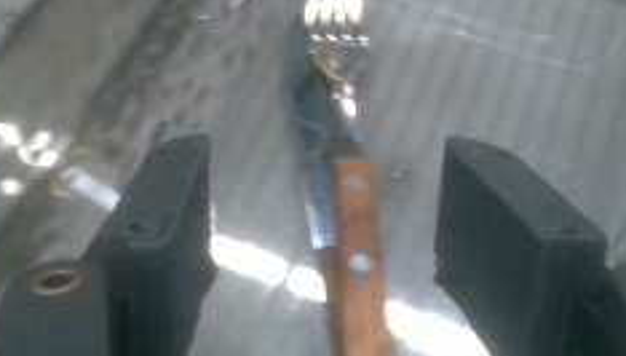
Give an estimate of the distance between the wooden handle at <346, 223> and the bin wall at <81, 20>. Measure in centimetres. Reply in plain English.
My estimate is 10.5 cm.
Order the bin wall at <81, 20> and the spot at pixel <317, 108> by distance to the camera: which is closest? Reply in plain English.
The bin wall at <81, 20> is closest.
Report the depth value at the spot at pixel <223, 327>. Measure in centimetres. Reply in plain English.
About 19.5 cm.
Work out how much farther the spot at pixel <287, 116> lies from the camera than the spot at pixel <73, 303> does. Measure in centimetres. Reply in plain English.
Something like 16.5 cm.
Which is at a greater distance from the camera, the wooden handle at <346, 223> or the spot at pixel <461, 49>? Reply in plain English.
The more distant is the spot at pixel <461, 49>.
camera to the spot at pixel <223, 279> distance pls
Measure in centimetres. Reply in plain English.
About 20.1 cm.
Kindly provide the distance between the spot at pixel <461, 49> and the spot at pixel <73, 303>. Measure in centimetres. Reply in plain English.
Best guess: 21.0 cm.
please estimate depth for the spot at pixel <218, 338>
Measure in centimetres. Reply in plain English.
The camera is 19.3 cm from the spot at pixel <218, 338>.
